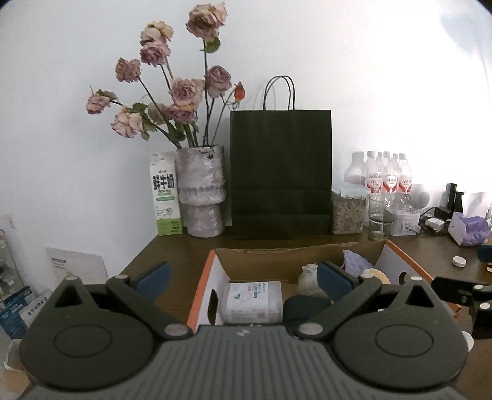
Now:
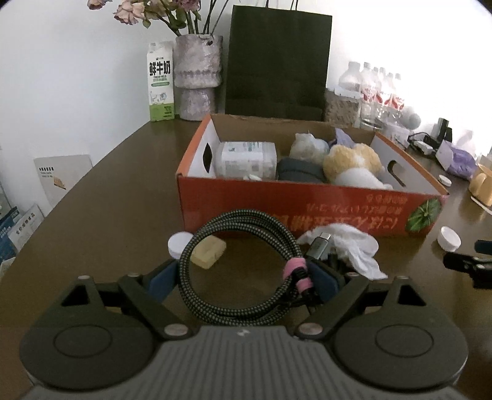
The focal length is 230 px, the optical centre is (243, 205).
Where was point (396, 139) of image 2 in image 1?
[407, 227]
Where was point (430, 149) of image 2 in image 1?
[442, 224]
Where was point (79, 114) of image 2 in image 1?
[89, 216]
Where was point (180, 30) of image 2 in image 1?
[180, 142]
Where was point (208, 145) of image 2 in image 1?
[213, 291]
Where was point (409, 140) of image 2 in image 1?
[420, 222]
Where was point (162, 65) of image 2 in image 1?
[165, 178]
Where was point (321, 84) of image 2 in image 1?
[326, 189]
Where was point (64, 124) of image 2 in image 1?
[75, 222]
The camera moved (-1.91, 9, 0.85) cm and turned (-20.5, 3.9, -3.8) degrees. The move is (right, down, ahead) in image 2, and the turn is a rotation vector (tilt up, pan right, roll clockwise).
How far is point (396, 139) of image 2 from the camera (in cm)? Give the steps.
In image 1: (407, 227)
Lens distortion: too large to triangulate
Depth by eye ≈ 54.8 cm
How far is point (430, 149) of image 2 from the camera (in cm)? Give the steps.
In image 1: (442, 224)
Lens distortion: too large to triangulate
Depth by eye ≈ 55.5 cm
